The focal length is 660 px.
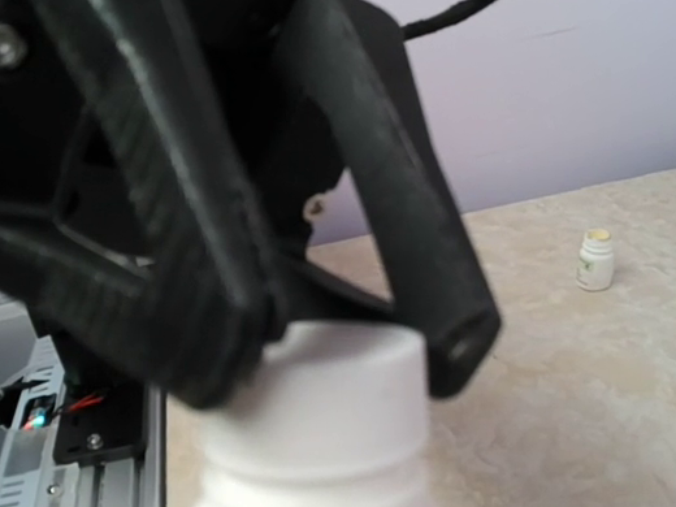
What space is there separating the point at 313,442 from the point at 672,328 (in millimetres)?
510

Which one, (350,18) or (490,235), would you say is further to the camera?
(490,235)

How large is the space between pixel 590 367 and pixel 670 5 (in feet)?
1.72

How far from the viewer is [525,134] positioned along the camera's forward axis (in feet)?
2.54

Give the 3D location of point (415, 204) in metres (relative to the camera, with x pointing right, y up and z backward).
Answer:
(0.011, 0.007, -0.094)

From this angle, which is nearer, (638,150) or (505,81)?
(505,81)

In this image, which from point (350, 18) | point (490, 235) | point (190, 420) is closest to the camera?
point (350, 18)

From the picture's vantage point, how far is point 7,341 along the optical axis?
0.61 metres

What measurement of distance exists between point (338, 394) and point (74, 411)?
1.557 ft

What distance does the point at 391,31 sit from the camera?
124mm

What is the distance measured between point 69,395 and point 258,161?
1.459 ft

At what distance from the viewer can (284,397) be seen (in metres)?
0.07

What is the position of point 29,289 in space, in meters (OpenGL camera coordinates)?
(-0.042, -0.005, -0.085)

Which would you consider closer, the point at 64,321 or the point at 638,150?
the point at 64,321

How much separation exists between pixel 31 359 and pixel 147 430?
19.0cm

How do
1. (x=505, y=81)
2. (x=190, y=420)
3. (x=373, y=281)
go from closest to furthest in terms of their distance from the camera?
(x=190, y=420) → (x=373, y=281) → (x=505, y=81)

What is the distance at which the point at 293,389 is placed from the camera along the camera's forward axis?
0.223 ft

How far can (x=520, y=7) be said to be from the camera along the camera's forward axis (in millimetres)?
706

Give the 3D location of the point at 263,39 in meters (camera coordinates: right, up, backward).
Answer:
(-0.014, 0.042, -0.126)

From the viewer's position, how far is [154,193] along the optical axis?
0.221 ft

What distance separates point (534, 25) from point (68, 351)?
59.3cm

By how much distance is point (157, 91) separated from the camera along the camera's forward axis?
0.224ft

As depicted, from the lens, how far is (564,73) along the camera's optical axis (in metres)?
0.75
